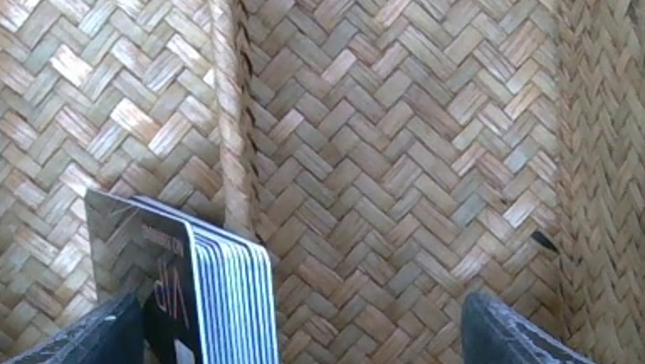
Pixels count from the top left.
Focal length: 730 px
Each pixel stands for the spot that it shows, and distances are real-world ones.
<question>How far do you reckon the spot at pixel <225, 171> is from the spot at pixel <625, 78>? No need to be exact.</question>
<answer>That's roughly 9 cm.</answer>
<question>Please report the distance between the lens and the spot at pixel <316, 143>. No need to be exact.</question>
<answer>It's about 20 cm away.</answer>
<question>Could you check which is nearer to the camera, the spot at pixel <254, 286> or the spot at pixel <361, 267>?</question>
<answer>The spot at pixel <254, 286> is nearer the lens.</answer>
